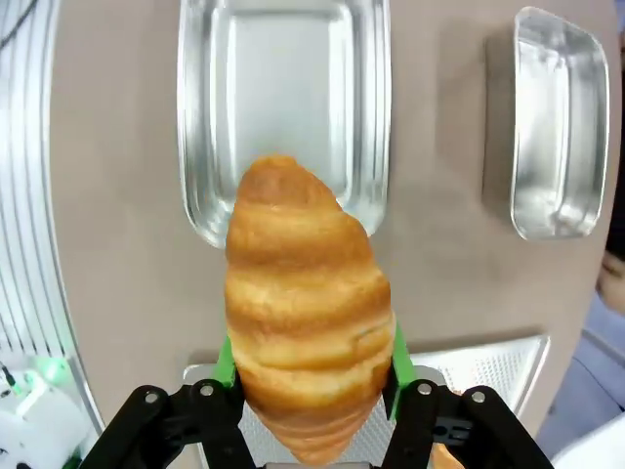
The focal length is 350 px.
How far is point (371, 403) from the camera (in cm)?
11.2
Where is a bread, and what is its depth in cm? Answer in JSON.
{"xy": [311, 318], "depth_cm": 9.8}
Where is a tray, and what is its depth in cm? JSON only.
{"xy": [287, 77], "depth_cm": 24.1}
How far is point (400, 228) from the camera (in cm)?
28.9
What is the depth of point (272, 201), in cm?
10.2
